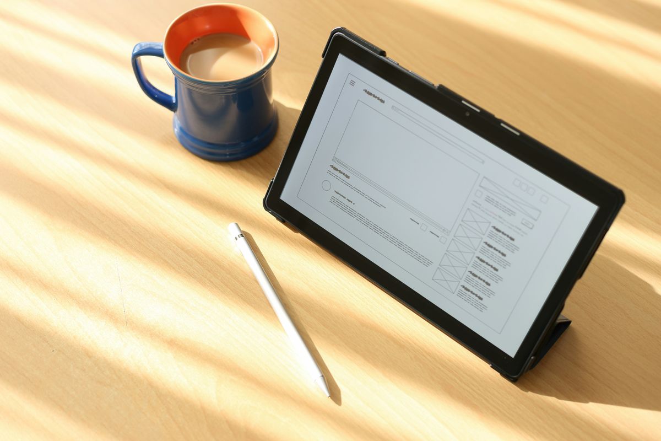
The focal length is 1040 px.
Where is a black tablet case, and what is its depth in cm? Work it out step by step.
Position in the image: (442, 89)
Edge pixels: (334, 30), (545, 353)
Apparent size = sqrt((545 - 334)^2 + (353 - 30)^2) = 386 px
Real size: about 27.7 cm
Depth = focal length * real size / apparent size = 1040 * 27.7 / 386 = 74.6 cm
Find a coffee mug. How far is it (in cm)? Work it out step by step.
Position in the image: (217, 101)
Edge pixels: (197, 7), (234, 159)
Apparent size = sqrt((234 - 197)^2 + (159 - 7)^2) = 156 px
Real size: about 12.5 cm
Depth = focal length * real size / apparent size = 1040 * 12.5 / 156 = 83.3 cm
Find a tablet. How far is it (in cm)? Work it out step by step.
Position in the image: (440, 203)
Edge pixels: (306, 105), (565, 295)
Apparent size = sqrt((565 - 306)^2 + (295 - 105)^2) = 321 px
Real size: about 22.9 cm
Depth = focal length * real size / apparent size = 1040 * 22.9 / 321 = 74.2 cm
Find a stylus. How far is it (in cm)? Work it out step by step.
Position in the image: (278, 309)
Edge pixels: (231, 223), (328, 397)
Apparent size = sqrt((328 - 231)^2 + (397 - 223)^2) = 199 px
Real size: about 14.7 cm
Depth = focal length * real size / apparent size = 1040 * 14.7 / 199 = 76.8 cm
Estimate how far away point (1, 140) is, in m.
0.863
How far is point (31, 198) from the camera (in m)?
0.828
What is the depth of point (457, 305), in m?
0.750
